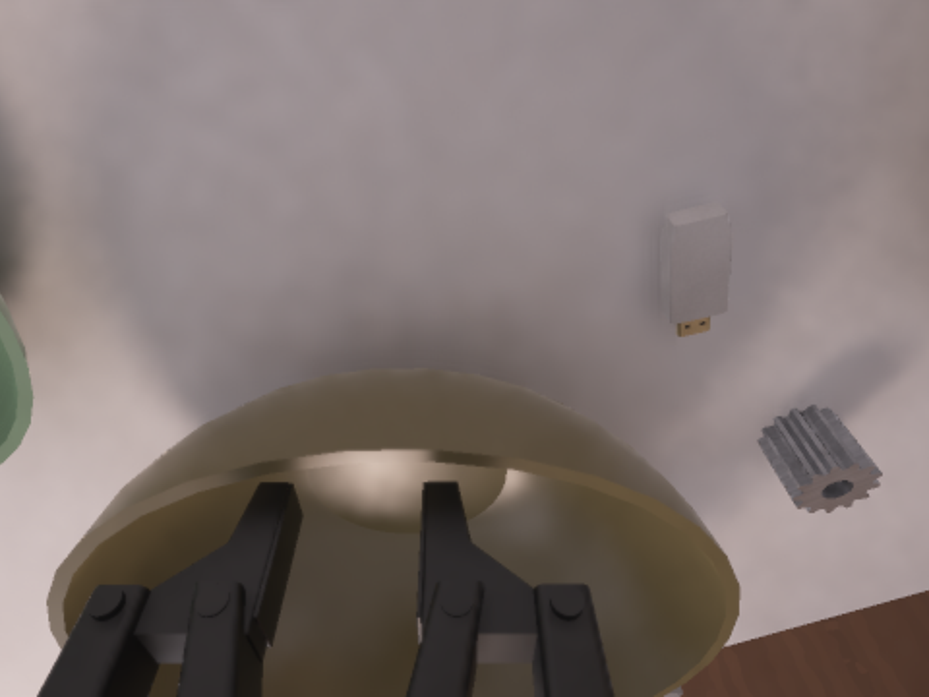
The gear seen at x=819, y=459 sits 13.5 cm from the gripper's fingertips.
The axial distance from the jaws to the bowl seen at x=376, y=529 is 5.2 cm.
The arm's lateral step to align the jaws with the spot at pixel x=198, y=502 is 5.4 cm left.
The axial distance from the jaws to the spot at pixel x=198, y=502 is 3.3 cm.
